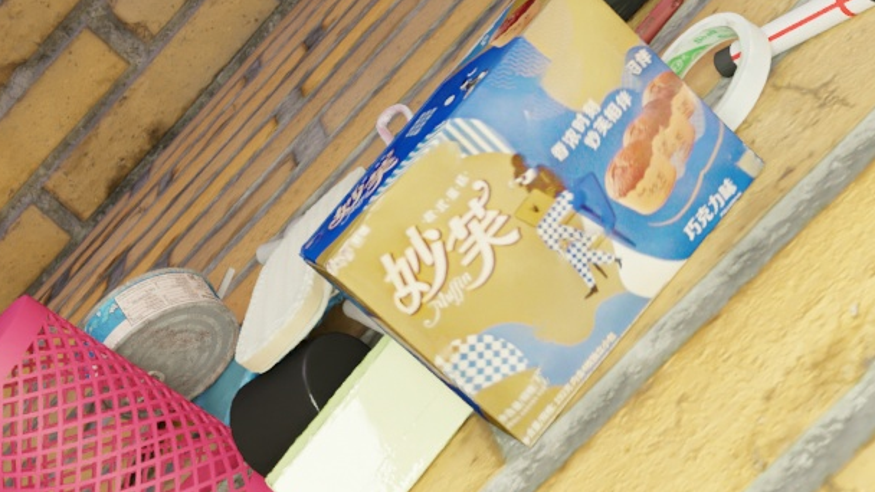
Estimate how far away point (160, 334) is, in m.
1.05
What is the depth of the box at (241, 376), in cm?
116.4
